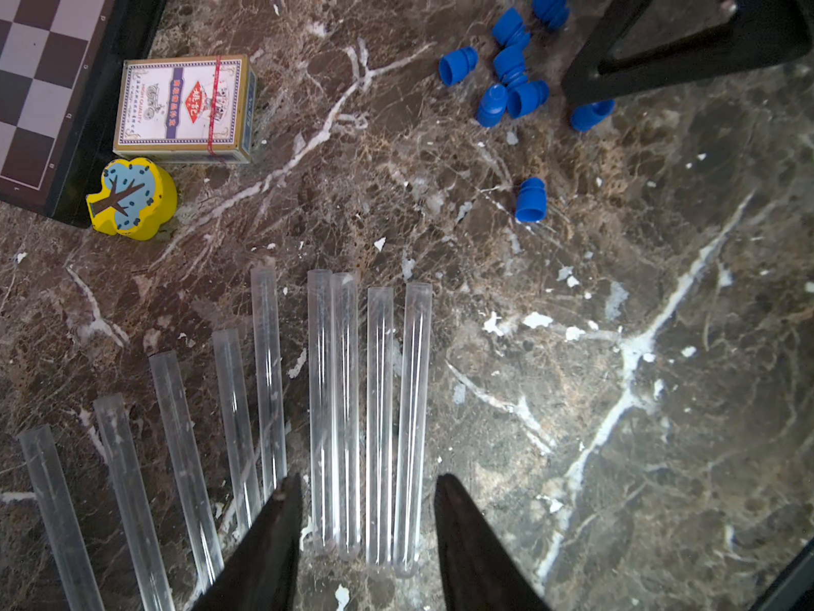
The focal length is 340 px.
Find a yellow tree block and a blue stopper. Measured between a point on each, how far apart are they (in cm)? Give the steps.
Yellow tree block: at (135, 204), depth ≈ 22.3 cm
Blue stopper: at (590, 115), depth ≈ 19.0 cm
Offset across the image ≈ 27.7 cm
Depth offset = 22.3 − 19.0 = 3.3 cm
Straight-line distance = √(offset across the image² + depth offset²) = √(27.7² + 3.3²) = 27.9 cm
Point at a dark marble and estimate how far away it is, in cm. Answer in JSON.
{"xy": [654, 472], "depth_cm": 18.1}
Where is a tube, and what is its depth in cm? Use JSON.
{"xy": [417, 289], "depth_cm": 20.7}
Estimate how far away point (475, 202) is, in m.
0.206
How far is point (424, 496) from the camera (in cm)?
19.6
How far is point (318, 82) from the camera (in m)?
0.228
